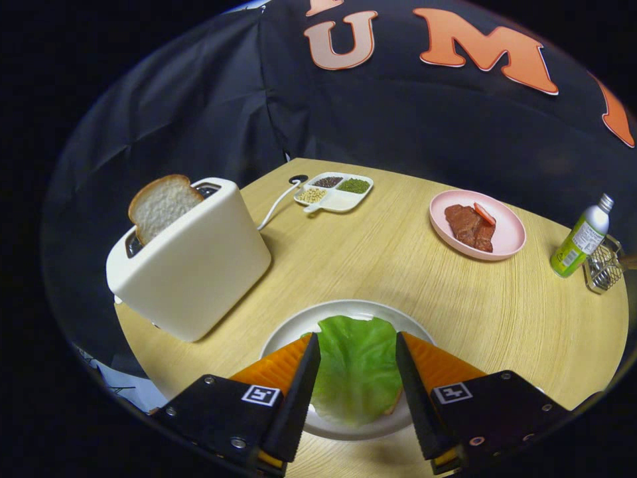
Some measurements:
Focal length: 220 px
The point at (222, 186) appears at a camera distance of 0.242 metres.
Checking the point at (285, 397) against the point at (442, 231), the one with less depth is the point at (285, 397).
From the lens, the point at (281, 183) is about 0.581 metres away.
Relative to the camera, the point at (469, 332) sits at a depth of 0.192 metres.
Looking at the point at (382, 153) and the point at (320, 228), the one further back is the point at (382, 153).
